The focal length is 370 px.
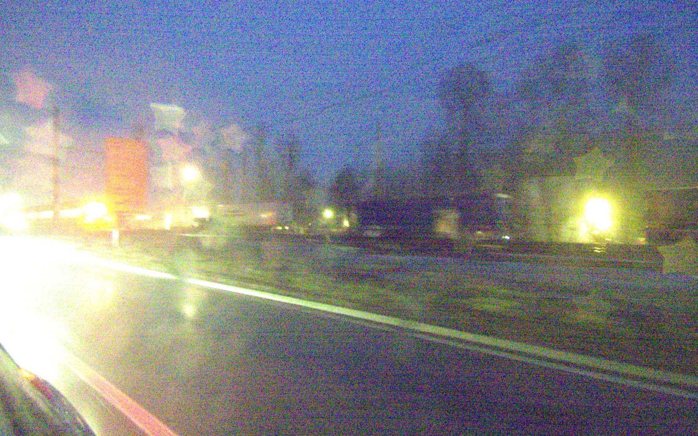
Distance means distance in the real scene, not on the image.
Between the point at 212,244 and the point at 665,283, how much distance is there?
50.6 feet

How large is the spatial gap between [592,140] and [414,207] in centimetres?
1545

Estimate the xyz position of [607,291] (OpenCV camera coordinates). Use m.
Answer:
(4.25, 1.18, 6.09)

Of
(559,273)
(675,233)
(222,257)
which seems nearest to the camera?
(559,273)

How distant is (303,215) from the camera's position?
55690 mm

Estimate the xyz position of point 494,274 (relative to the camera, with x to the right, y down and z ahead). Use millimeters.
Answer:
(2988, 1128, 7561)

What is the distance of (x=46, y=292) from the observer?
303 inches

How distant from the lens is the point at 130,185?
17.5 m

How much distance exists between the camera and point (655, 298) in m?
5.58

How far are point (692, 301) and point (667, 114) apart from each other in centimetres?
3381

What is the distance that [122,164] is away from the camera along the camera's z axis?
56.8ft

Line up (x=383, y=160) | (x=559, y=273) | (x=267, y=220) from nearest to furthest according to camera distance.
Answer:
(x=559, y=273) → (x=267, y=220) → (x=383, y=160)

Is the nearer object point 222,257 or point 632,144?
point 222,257

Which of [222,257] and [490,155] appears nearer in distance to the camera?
[222,257]

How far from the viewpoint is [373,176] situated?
2383 inches

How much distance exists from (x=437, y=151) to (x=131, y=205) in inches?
1333

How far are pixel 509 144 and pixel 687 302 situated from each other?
36.2 m

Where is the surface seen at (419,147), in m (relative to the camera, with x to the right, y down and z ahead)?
(8.56, -8.35, 44.72)

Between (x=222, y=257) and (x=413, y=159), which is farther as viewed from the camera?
(x=413, y=159)

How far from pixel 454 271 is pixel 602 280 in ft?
8.87

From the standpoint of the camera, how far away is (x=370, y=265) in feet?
30.5

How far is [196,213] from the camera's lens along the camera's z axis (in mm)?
57621

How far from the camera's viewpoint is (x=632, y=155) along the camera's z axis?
30.6 m
